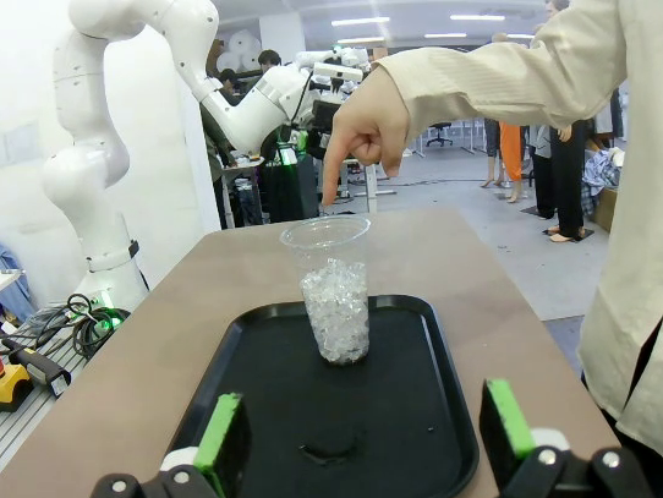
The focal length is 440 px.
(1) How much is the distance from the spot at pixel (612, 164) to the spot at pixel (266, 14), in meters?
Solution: They're about 4.462 m apart.
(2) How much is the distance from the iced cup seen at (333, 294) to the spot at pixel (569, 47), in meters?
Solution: They're about 0.373 m apart.
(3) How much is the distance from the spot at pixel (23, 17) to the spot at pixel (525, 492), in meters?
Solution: They're about 2.508 m apart.
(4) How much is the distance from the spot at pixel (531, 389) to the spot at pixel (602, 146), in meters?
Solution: They're about 4.385 m apart.
